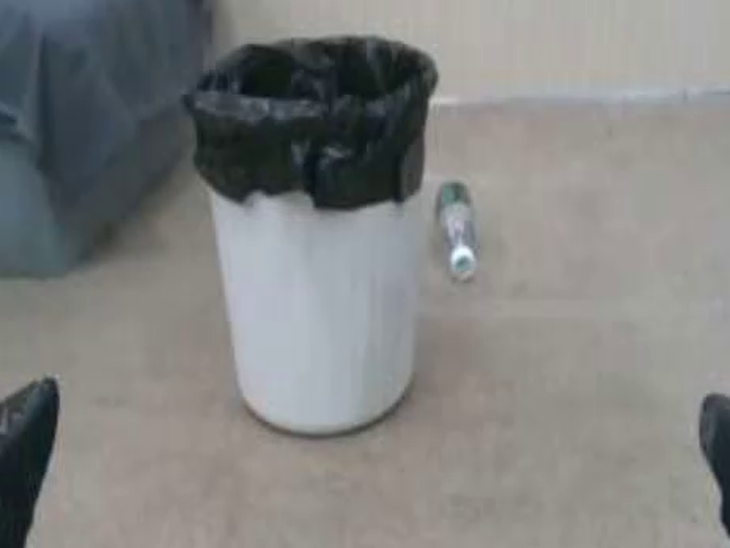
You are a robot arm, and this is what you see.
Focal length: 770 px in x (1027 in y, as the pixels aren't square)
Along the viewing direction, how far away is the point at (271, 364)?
The depth is 772 mm.

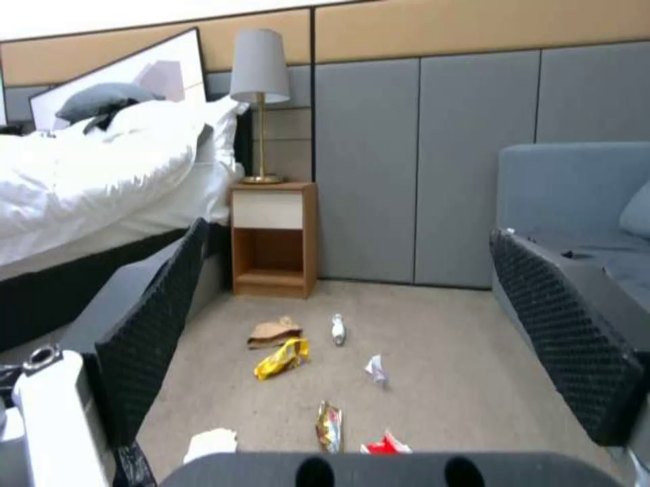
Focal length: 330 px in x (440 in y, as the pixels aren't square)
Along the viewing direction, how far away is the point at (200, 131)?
The depth is 1439 mm.

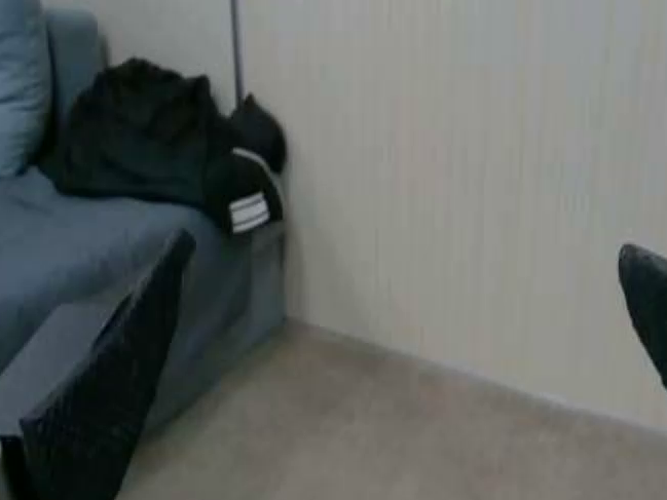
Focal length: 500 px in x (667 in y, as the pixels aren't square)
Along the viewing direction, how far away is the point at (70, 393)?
The depth is 84 mm.

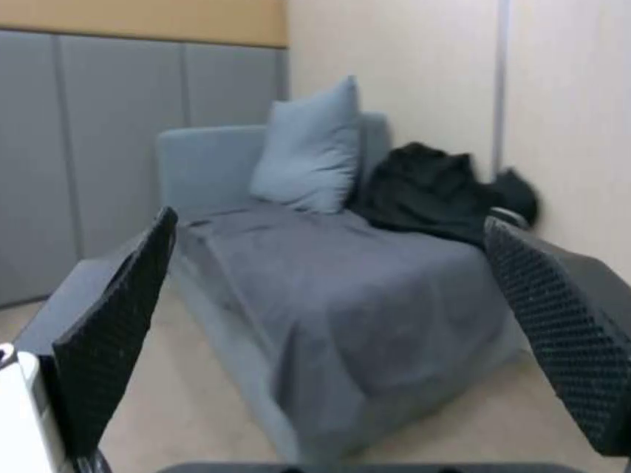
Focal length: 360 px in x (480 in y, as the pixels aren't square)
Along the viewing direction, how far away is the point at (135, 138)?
The depth is 1758 mm.

